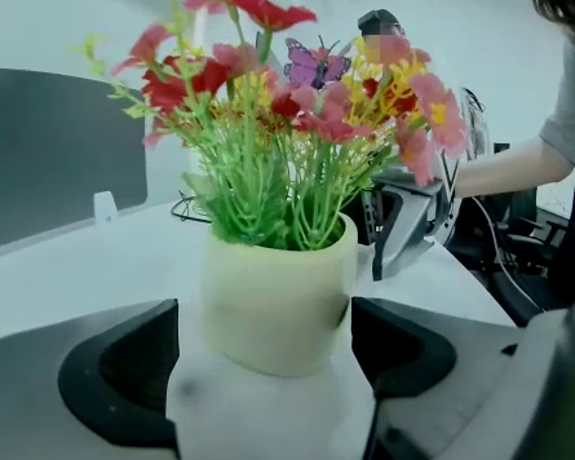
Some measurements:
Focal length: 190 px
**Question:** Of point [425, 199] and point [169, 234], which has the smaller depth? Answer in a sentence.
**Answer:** Of point [425, 199] and point [169, 234], the lower depth value goes to point [425, 199].

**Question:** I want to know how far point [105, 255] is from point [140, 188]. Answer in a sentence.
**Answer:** The distance of point [105, 255] from point [140, 188] is about 19.9 cm.

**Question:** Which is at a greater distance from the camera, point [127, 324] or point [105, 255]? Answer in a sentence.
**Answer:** Between point [105, 255] and point [127, 324], the one that lies farther from the camera is point [105, 255].

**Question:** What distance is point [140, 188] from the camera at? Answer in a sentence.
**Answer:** The depth of point [140, 188] is 33.3 cm.

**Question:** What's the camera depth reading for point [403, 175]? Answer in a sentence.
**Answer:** The distance between the lens and point [403, 175] is 17.5 cm.

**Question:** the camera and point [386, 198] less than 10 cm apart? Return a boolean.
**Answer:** false

